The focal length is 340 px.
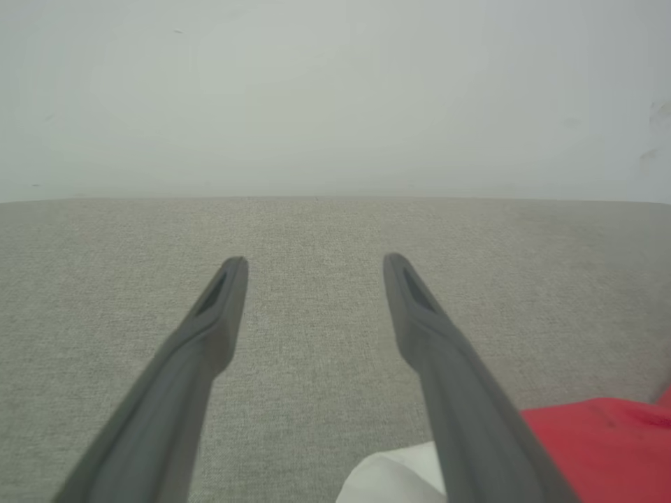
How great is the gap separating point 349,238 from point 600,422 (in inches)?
9.16

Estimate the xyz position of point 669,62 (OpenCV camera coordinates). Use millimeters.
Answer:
(573, -324, 548)

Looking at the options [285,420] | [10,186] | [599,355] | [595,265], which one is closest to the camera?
[285,420]

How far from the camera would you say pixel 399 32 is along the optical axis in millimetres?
476

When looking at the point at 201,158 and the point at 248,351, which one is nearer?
the point at 248,351

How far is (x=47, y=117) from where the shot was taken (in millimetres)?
483

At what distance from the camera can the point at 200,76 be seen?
478mm

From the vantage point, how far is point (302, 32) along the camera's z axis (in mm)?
461

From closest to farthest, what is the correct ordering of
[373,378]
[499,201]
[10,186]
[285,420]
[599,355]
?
[285,420]
[373,378]
[599,355]
[499,201]
[10,186]

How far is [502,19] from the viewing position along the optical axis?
48.2 cm

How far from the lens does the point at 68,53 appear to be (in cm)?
43.7

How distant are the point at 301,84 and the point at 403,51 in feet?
0.519

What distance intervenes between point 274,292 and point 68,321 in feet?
0.476

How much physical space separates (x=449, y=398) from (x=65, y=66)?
24.41 inches

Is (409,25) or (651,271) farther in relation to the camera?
(409,25)

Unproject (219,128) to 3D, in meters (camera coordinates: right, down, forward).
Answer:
(-0.181, -0.193, 0.524)

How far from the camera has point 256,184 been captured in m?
0.588

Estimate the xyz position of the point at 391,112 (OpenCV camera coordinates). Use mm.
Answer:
(89, -224, 543)

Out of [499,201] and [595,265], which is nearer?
[595,265]

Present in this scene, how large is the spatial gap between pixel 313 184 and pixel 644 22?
23.27 inches

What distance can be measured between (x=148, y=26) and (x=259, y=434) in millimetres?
515

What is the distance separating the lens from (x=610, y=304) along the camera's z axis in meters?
0.288

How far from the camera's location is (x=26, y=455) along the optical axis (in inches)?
6.57
